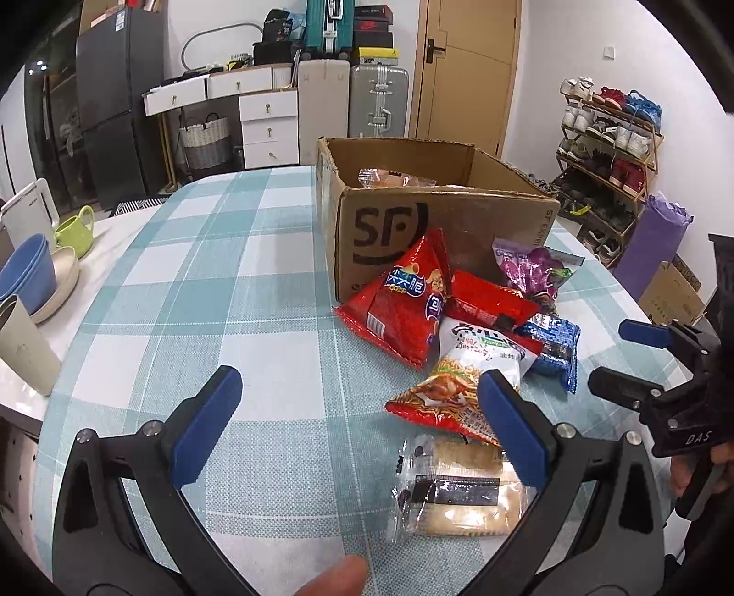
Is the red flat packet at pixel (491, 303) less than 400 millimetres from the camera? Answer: Yes.
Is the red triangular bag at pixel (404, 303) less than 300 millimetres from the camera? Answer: Yes.
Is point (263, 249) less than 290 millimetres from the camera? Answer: No.
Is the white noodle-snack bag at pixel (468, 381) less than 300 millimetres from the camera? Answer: Yes.
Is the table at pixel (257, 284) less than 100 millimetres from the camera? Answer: No.
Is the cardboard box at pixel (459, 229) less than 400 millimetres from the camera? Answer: Yes.
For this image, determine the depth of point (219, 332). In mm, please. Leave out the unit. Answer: 264
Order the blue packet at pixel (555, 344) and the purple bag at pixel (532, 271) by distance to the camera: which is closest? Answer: blue packet
